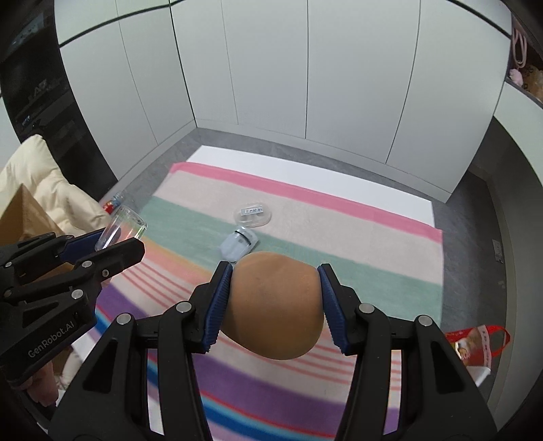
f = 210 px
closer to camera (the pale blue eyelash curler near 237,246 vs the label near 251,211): The pale blue eyelash curler.
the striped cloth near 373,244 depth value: 296 mm.
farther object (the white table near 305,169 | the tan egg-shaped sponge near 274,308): The white table.
